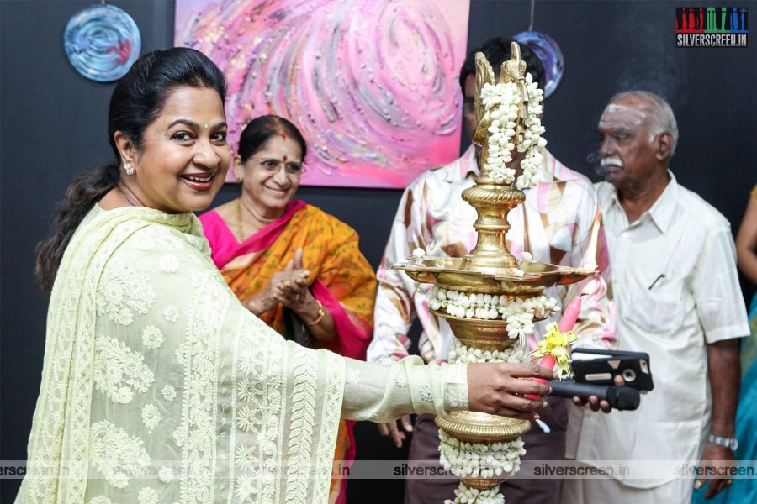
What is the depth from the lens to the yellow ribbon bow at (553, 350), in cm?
161.5
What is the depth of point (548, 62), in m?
3.961
